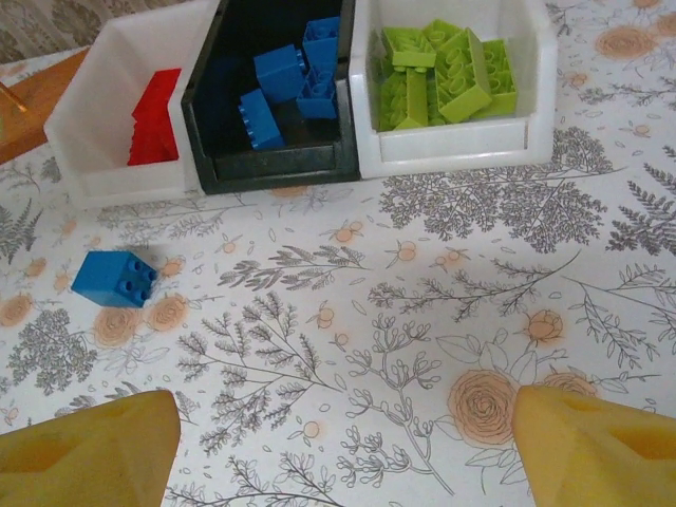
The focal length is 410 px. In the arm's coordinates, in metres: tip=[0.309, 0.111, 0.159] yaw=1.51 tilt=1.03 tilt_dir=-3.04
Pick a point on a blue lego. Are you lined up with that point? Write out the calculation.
Blue lego: pixel (113, 279)
Spot straight below the gripper: (415, 469)
Gap right in the image ≈ -0.192 m
Gap up in the image ≈ 0.120 m
Image right, in the arm's axes = (cos(yaw), sin(yaw)) = (cos(1.51), sin(1.51)) = (0.061, 0.998)
Image up, in the arm's axes = (-sin(yaw), cos(yaw)) = (-0.998, 0.061)
Move = gap right × image right + gap up × image up = -0.192 × (0.061, 0.998) + 0.120 × (-0.998, 0.061) = (-0.131, -0.184) m
New position = tip + move = (0.309, 0.111) + (-0.131, -0.184) = (0.178, -0.073) m
Length of the move = √((-0.131)² + (-0.184)²) = 0.226 m
Lined up (within 0.02 m)? 0.226 ≥ 0.02, so no
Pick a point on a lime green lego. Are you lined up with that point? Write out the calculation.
Lime green lego: pixel (409, 48)
Spot straight below the gripper: (415, 469)
Gap right in the image ≈ 0.031 m
Gap up in the image ≈ 0.277 m
Image right, in the arm's axes = (cos(yaw), sin(yaw)) = (cos(1.51), sin(1.51)) = (0.061, 0.998)
Image up, in the arm's axes = (-sin(yaw), cos(yaw)) = (-0.998, 0.061)
Move = gap right × image right + gap up × image up = 0.031 × (0.061, 0.998) + 0.277 × (-0.998, 0.061) = (-0.275, 0.048) m
New position = tip + move = (0.309, 0.111) + (-0.275, 0.048) = (0.034, 0.159) m
Length of the move = √((-0.275)² + 0.048²) = 0.279 m
Lined up (within 0.02 m)? 0.279 ≥ 0.02, so no
